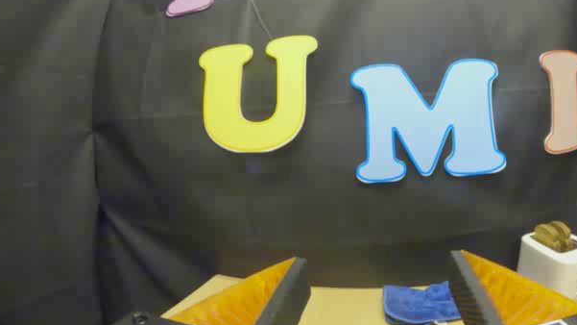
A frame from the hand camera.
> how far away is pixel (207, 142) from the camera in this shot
845 millimeters
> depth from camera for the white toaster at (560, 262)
424 millimeters
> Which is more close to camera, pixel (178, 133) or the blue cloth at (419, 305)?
the blue cloth at (419, 305)
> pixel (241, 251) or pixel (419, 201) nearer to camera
pixel (419, 201)
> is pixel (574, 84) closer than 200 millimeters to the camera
no
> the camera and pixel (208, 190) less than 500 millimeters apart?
no
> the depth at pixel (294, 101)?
774 millimeters
